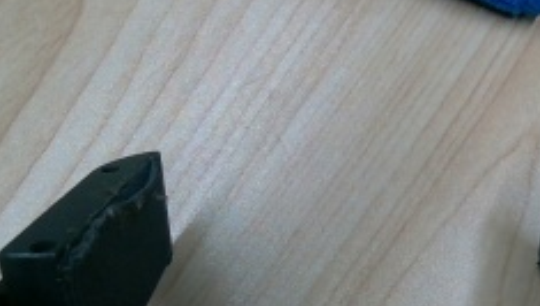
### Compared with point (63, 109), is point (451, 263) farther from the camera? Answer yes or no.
No

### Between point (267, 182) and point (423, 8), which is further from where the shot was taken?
point (423, 8)

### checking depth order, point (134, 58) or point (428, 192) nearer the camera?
point (428, 192)

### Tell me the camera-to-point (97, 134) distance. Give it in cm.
11.9

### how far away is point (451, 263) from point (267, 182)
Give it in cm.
4.2

